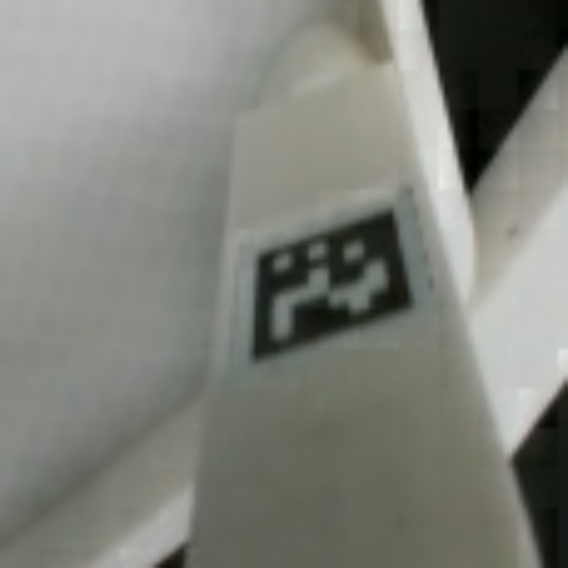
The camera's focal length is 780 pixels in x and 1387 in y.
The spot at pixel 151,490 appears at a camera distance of 18 cm.
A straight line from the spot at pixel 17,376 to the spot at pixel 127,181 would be 4 cm long.
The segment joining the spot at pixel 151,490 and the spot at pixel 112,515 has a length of 1 cm.
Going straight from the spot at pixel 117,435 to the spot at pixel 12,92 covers 5 cm.
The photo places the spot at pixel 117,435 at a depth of 20 cm.
